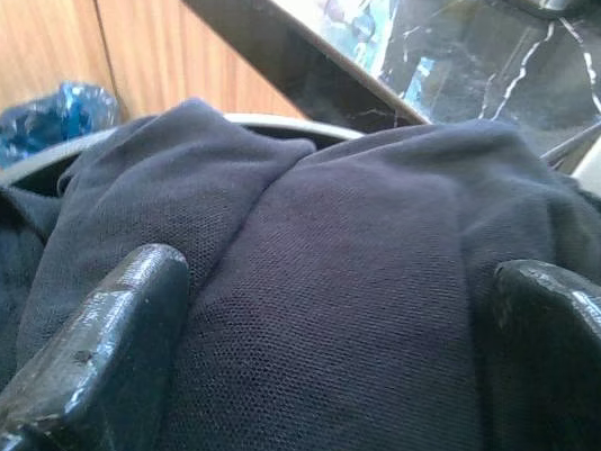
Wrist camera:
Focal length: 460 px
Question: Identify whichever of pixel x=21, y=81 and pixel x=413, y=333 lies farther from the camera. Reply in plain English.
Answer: My answer is pixel x=21, y=81.

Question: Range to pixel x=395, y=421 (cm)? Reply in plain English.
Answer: Roughly 8.6 cm.

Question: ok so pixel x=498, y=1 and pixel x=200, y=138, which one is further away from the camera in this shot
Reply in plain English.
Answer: Pixel x=498, y=1 is deeper.

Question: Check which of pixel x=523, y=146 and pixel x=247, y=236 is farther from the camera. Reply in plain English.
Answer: Pixel x=523, y=146 is the more distant one.

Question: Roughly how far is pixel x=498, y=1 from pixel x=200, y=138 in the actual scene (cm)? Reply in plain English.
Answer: Somewhere around 59.8 cm.

